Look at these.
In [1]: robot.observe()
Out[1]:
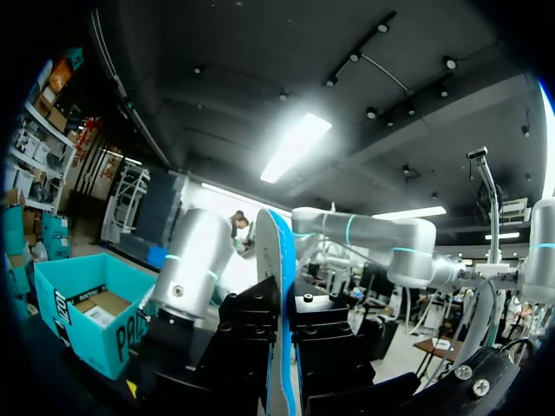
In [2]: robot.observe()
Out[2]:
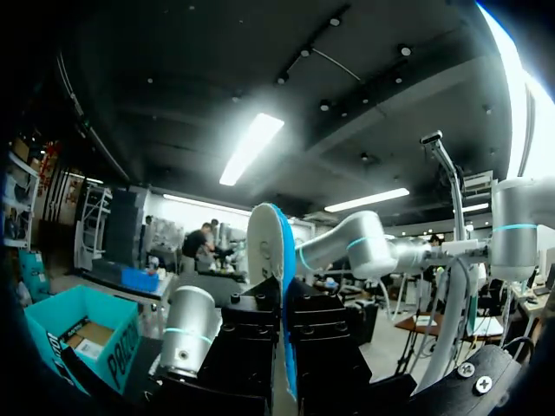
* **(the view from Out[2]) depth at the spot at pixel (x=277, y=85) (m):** 1.99
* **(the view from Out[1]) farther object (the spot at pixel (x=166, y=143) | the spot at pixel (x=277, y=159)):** spot at pixel (x=166, y=143)
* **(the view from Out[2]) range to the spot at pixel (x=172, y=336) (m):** 0.23
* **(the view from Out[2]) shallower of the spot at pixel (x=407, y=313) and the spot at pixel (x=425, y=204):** spot at pixel (x=407, y=313)
